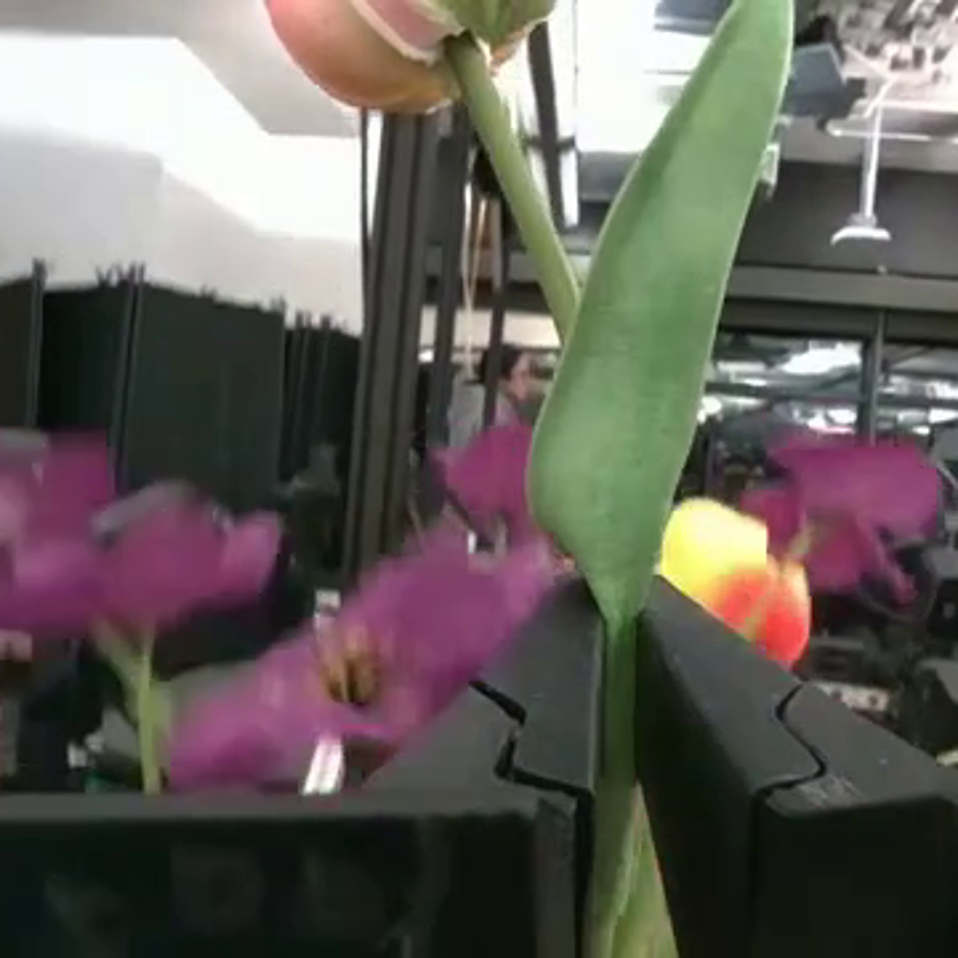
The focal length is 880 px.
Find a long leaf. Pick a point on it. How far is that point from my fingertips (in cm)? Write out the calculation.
Where the fingertips would meet: pixel (634, 621), depth ≈ 10.9 cm
Long leaf: pixel (616, 429), depth ≈ 10.0 cm
Ahead = object depth − fingertip depth = 10.0 − 10.9 = -0.9 cm
Right of the fingertips ≈ -0.3 cm
Down from the fingertips ≈ -2.3 cm
Total distance = √(ahead² + right² + down²) = √((-0.9)² + (-0.3)² + (-2.3)²) = 2.5 cm
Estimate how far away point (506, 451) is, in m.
0.154
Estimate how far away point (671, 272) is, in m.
0.098
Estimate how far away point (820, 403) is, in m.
4.410
